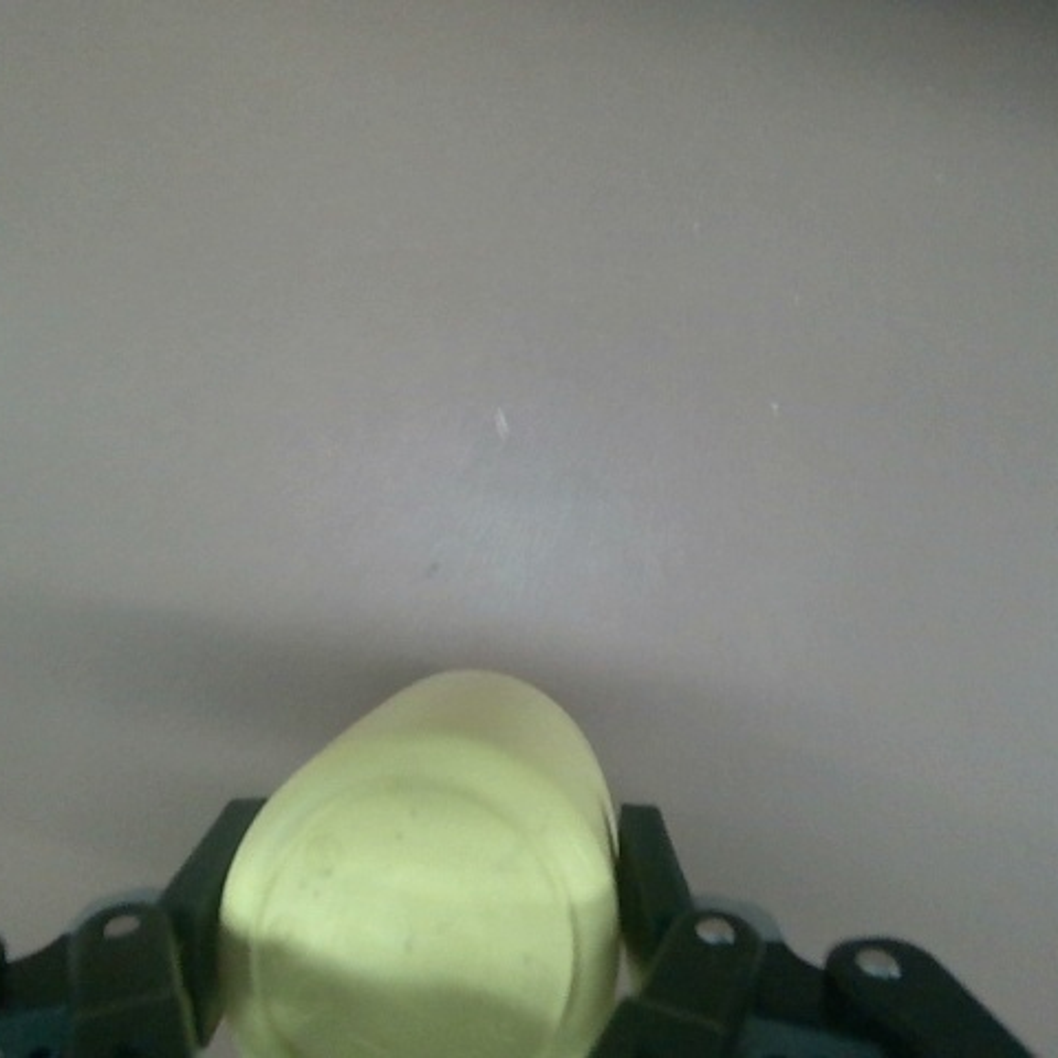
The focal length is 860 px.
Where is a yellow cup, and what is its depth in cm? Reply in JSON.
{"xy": [419, 902], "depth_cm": 11.7}
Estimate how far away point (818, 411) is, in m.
0.292
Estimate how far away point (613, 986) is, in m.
0.121
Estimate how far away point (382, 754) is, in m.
0.127
